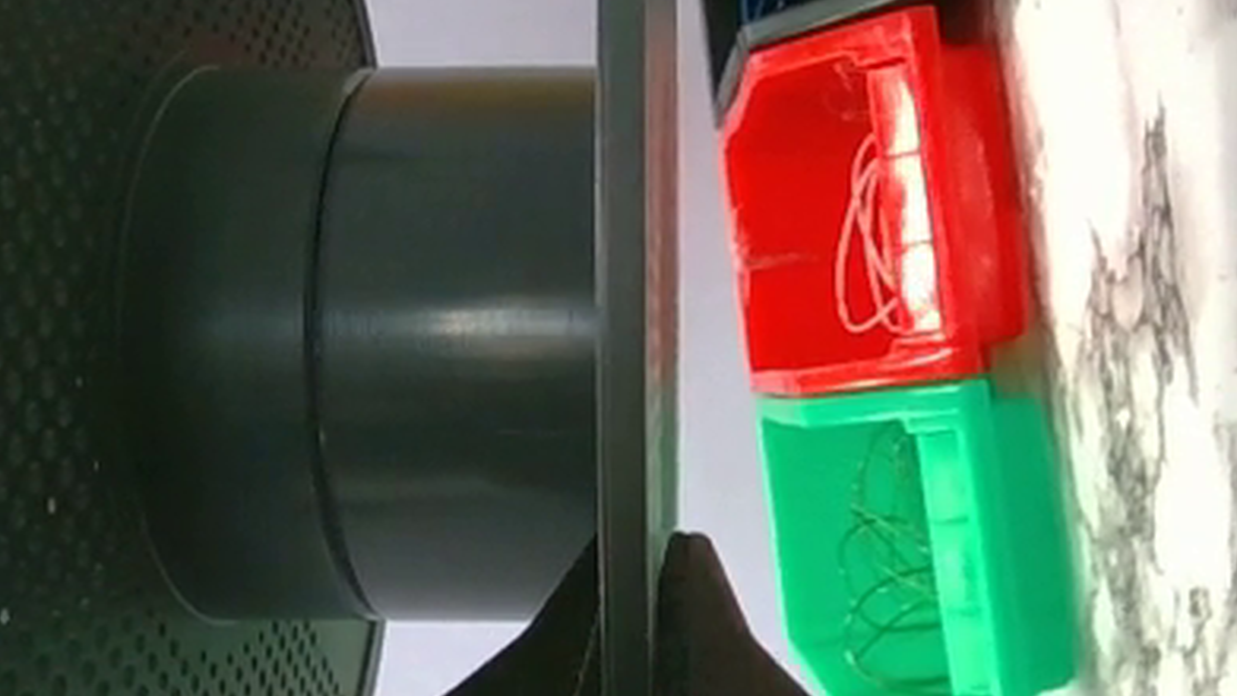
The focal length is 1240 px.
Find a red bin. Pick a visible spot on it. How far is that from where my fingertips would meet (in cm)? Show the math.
Where the fingertips would meet: pixel (653, 558), depth ≈ 14.9 cm
Red bin: pixel (893, 93), depth ≈ 40.6 cm
Ahead = object depth - fingertip depth = 40.6 - 14.9 = 25.7 cm
Right of the fingertips ≈ 6.7 cm
Down from the fingertips ≈ -12.0 cm
Distance = √(ahead² + right² + down²) = √(25.7² + 6.7² + (-12.0)²) = 29.1 cm
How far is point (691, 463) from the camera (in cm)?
72.0
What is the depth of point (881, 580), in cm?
56.0
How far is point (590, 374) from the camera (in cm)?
14.7
